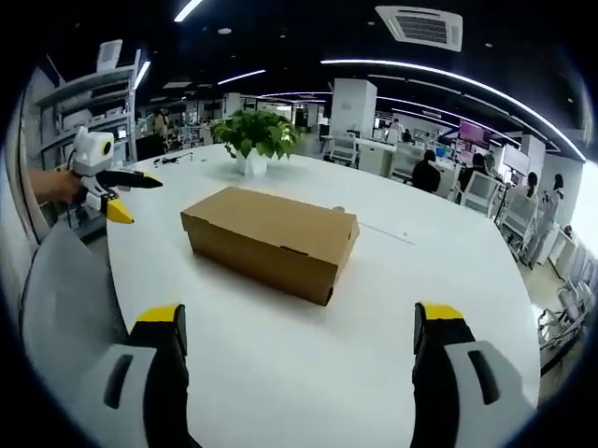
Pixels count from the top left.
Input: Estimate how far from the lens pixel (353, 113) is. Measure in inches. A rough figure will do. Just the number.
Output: 189
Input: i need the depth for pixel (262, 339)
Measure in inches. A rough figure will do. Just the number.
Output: 9
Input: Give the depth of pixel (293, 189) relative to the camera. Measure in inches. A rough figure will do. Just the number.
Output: 28
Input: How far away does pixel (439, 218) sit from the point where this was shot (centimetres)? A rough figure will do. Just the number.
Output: 60
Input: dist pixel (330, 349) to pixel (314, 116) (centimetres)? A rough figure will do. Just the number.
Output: 638
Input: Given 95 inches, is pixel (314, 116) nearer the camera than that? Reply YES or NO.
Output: NO
